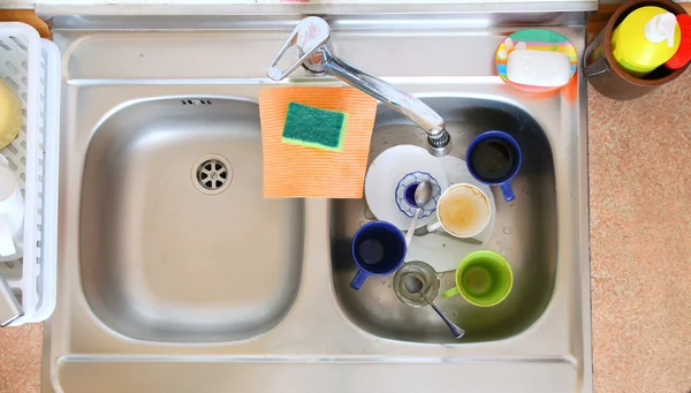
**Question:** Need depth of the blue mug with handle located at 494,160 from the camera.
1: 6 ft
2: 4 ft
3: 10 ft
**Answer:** 2

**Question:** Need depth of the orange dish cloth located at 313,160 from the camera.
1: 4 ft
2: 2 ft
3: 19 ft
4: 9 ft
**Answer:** 1

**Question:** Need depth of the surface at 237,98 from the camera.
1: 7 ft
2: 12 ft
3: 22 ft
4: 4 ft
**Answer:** 4

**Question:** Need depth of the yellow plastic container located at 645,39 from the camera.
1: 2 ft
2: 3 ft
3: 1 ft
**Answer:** 2

